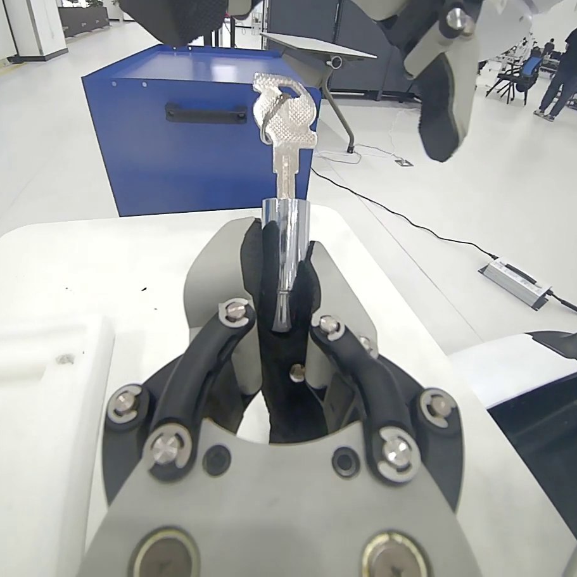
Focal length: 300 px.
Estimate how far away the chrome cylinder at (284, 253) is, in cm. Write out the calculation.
Physical size ≈ 4.9 cm
Edges: (283, 331), (286, 198)
Apparent size = √((286 − 283)² + (331 − 198)²) = 133 px
Depth = focal length × physical size ÷ apparent size = 300 × 4.9 ÷ 133 = 11.1 cm
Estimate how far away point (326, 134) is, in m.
2.945
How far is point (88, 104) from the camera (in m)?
0.504
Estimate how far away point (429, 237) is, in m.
1.686
